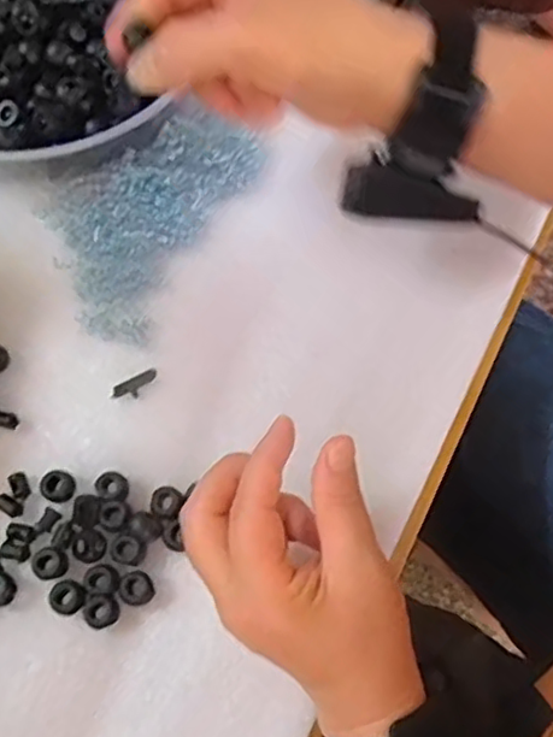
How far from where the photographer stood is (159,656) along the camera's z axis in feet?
1.205

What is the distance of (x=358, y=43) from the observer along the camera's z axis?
1.130 feet

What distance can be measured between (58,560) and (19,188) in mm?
227

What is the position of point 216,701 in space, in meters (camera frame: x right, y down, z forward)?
(-0.030, 0.168, 0.358)

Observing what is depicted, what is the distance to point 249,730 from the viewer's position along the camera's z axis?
1.153 ft

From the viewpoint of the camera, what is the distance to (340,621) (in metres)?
0.301

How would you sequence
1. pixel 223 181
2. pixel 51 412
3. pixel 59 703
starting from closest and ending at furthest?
1. pixel 59 703
2. pixel 51 412
3. pixel 223 181

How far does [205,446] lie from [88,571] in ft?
0.296

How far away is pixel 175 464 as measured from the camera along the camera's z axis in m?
0.409

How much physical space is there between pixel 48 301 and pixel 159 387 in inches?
3.23

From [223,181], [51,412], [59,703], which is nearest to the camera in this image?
[59,703]

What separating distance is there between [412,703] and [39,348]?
0.278 meters

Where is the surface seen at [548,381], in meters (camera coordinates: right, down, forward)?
(0.172, 0.010, 0.460)

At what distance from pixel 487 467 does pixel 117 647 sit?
0.257 metres

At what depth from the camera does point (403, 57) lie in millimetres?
349

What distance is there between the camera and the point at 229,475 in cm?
33.3

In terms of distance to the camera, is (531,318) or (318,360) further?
(531,318)

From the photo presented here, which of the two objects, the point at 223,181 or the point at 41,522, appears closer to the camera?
the point at 41,522

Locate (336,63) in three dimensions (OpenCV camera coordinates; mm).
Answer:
(28, -133, 348)

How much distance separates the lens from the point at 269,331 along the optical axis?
429 millimetres

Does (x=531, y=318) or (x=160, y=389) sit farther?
(x=531, y=318)

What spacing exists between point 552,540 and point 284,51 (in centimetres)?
32.2

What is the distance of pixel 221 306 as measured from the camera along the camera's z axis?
0.437 metres
